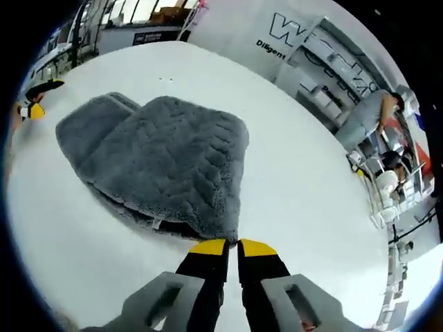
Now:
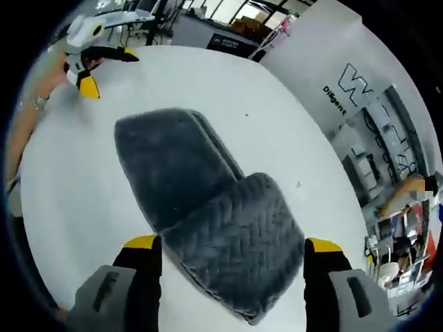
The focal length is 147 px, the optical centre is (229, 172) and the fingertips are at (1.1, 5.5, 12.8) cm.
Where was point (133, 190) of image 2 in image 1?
[71, 163]
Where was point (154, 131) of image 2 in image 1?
[80, 119]
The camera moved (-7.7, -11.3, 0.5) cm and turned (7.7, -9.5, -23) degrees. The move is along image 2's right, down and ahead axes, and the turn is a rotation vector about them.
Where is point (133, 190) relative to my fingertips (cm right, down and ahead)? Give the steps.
In image 1: (71, 163)
Lens distortion: too large to triangulate
Depth ≈ 16.7 cm
Right of the camera ≈ -12.9 cm
Down from the camera ≈ 2.4 cm
Offset = (right, down, depth) − fingertips = (-12.9, 2.4, 16.7) − (1.1, 5.5, 12.8) = (-14.0, -3.1, 3.9) cm
Between the fingers? no
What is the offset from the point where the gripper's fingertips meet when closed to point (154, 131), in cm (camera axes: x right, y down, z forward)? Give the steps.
In image 1: (80, 119)
Lens distortion: too large to triangulate
Depth ≈ 21.4 cm
Right of the camera ≈ -12.4 cm
Down from the camera ≈ -6.8 cm
Offset = (right, down, depth) − fingertips = (-12.4, -6.8, 21.4) − (1.1, 5.5, 12.8) = (-13.5, -12.3, 8.6) cm
Between the fingers? no
